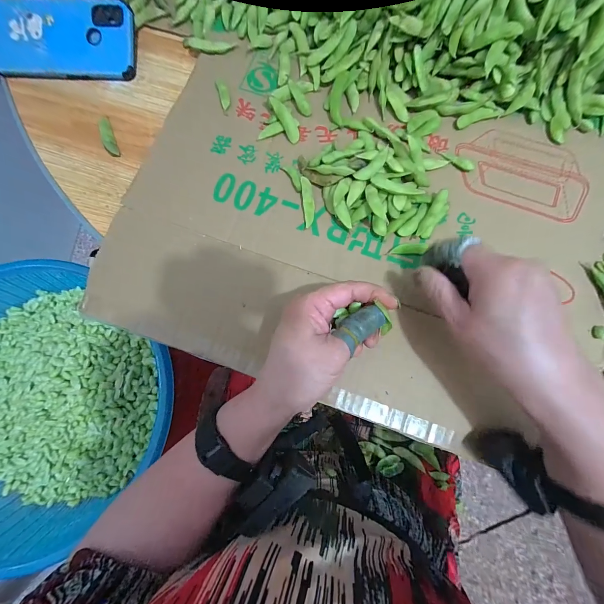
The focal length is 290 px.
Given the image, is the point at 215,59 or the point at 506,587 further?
the point at 506,587

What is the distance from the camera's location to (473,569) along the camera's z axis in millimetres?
841

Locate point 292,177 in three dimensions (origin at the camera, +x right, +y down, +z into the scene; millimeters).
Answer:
(-11, -132, 307)

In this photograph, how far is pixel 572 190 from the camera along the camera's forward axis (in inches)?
12.51

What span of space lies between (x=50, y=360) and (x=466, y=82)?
63.3cm

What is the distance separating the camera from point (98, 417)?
1.269ft

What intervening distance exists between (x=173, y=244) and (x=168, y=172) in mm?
87

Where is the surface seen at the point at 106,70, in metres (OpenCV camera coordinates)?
(-0.223, -0.264, 0.326)

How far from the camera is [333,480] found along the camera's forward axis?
36.0 centimetres

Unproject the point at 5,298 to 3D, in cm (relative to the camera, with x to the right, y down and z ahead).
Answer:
(-49.1, -0.6, 45.3)

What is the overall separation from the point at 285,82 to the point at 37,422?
568mm

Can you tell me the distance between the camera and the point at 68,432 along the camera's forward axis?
0.395 meters

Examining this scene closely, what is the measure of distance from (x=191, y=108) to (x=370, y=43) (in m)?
0.204

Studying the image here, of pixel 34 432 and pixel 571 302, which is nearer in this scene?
pixel 571 302

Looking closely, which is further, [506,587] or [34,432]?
[506,587]

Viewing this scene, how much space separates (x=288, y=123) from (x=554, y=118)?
29.3 cm

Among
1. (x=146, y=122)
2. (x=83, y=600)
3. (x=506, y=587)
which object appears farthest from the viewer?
(x=506, y=587)

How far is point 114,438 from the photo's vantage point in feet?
1.349

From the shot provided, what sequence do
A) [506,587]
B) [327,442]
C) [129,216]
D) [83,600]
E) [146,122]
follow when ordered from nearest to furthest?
[83,600] < [129,216] < [146,122] < [327,442] < [506,587]

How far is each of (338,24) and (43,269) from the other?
52.5cm

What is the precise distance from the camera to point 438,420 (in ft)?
0.874

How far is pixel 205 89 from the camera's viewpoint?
32.8 cm

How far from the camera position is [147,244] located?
0.282m
